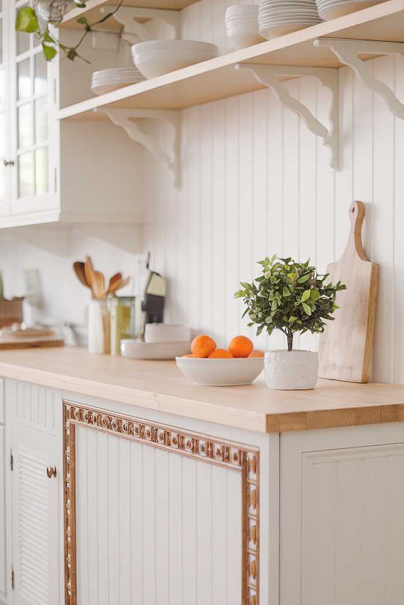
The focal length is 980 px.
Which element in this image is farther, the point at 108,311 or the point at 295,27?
the point at 108,311

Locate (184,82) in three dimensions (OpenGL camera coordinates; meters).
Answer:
(-0.05, 0.63, -2.81)

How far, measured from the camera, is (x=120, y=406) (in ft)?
8.33

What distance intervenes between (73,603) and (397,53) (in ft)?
5.65

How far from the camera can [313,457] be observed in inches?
76.7

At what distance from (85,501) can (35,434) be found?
0.39 meters

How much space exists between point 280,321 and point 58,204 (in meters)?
1.45

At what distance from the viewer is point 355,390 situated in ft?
7.49

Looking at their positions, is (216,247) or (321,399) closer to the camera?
(321,399)

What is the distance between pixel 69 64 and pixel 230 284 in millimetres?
1034

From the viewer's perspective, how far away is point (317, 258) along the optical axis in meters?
2.69

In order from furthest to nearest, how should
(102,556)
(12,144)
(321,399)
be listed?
(12,144)
(102,556)
(321,399)

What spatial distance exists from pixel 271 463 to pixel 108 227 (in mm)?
1944

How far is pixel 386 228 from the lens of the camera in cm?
245

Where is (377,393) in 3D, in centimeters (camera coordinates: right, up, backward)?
(40, -21, -222)

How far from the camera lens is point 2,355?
3559 mm

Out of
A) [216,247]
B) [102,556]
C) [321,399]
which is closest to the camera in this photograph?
[321,399]

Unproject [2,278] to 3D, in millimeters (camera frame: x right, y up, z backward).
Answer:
(-967, 113, -4778)

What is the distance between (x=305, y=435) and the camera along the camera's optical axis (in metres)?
1.94

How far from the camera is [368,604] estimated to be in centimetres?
202

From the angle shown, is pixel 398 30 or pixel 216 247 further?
pixel 216 247

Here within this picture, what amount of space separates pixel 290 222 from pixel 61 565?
1.20 meters

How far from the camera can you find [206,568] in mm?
2144
